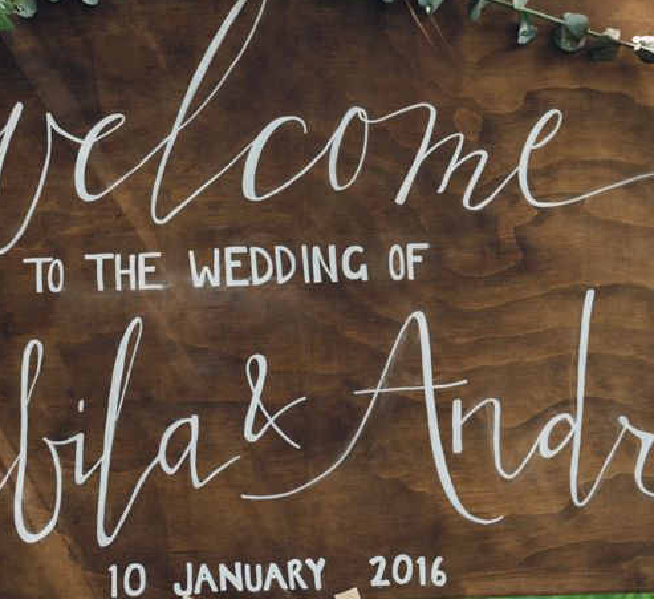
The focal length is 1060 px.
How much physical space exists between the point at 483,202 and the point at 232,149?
326 mm

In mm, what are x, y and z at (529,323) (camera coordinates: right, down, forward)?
(257, 30, 1361)

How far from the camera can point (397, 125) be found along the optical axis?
1.34m

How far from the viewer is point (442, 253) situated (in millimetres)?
1351

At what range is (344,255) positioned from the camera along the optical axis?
1.34 metres

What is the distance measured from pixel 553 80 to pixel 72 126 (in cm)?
61

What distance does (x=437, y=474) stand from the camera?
1.36 meters

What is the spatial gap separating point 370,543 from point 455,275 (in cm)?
36

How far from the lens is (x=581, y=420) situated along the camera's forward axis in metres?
1.37

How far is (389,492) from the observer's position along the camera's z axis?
1352mm

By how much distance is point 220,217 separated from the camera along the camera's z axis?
4.36 ft

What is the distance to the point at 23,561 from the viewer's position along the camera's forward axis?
1.30 m

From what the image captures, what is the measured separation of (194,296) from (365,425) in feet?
0.89

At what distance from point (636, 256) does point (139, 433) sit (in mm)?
669

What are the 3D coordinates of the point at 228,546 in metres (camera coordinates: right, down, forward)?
(-0.12, 0.31, 1.34)

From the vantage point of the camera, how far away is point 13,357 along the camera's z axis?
1.30 m

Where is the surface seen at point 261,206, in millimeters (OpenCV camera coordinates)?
(-82, -118, 1333)

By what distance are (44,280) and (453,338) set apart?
521mm
